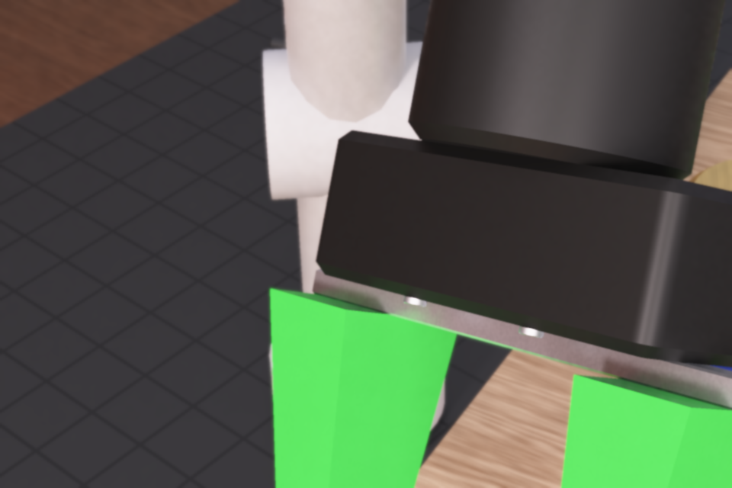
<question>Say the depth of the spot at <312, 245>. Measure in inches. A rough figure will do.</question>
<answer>25 inches.</answer>
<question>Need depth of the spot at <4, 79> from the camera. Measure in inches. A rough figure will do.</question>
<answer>96 inches.</answer>
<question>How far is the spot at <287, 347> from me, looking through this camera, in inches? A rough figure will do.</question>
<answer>14 inches.</answer>
